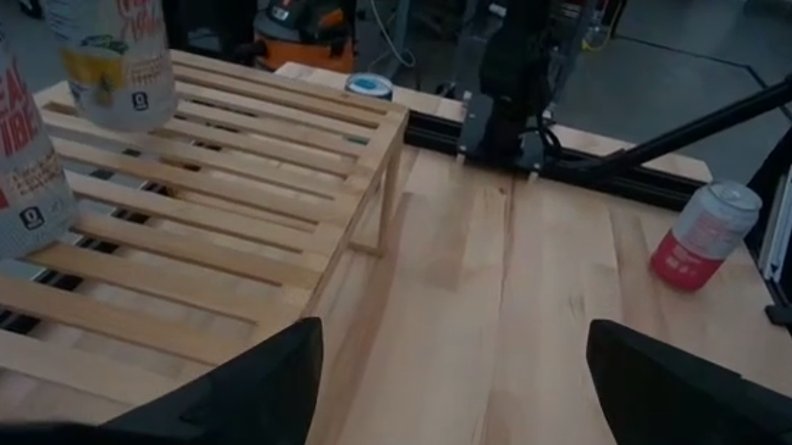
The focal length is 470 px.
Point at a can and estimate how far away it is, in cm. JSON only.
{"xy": [720, 215], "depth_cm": 47.3}
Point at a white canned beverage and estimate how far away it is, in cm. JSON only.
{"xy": [108, 30], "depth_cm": 24.2}
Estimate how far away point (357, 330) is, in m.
0.433
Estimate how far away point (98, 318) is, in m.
0.202
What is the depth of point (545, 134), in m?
0.688
